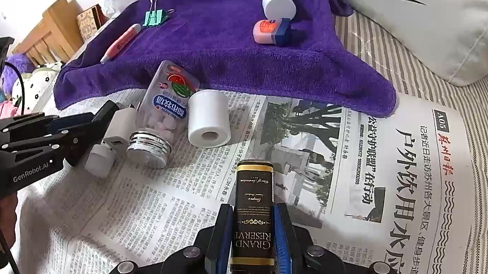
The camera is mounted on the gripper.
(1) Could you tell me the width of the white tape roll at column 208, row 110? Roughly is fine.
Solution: Close to 3cm.
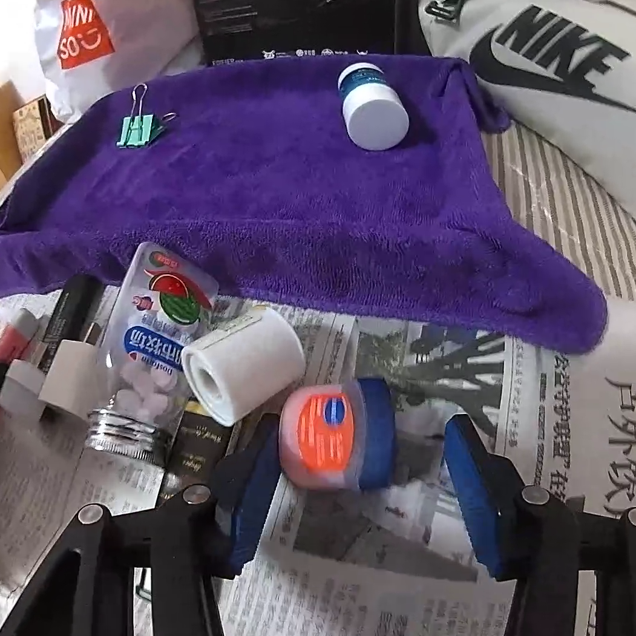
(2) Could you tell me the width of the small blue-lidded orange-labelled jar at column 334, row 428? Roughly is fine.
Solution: Close to 3cm.
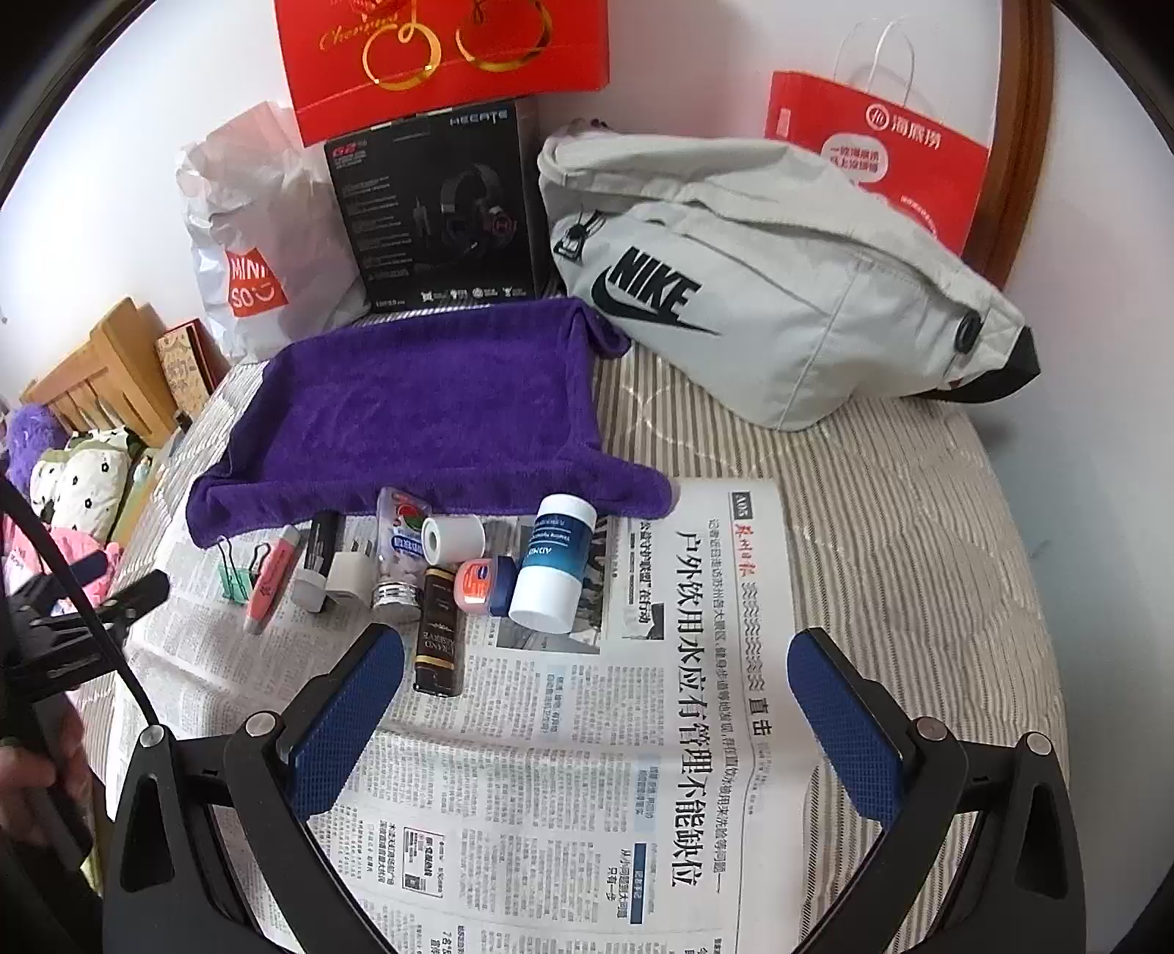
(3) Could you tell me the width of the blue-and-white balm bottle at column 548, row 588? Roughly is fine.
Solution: Close to 3cm.
